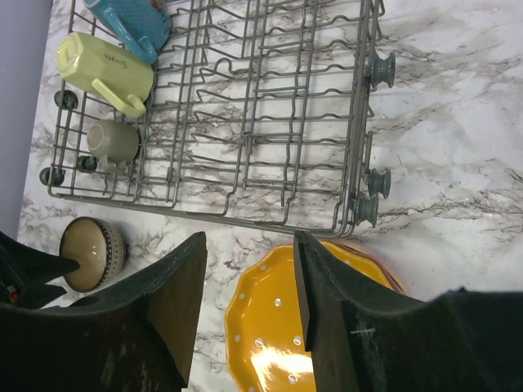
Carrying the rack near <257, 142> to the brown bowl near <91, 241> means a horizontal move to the left in the frame.
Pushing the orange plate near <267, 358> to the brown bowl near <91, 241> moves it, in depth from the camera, farther
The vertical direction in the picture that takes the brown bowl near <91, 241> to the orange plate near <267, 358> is down.
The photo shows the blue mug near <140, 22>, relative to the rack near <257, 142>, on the left.
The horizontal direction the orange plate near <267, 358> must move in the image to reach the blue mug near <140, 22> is left.
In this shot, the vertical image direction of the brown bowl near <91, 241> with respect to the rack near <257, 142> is down.
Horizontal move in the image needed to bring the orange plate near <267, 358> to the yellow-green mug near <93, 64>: left.
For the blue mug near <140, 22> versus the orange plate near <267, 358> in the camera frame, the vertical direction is up.
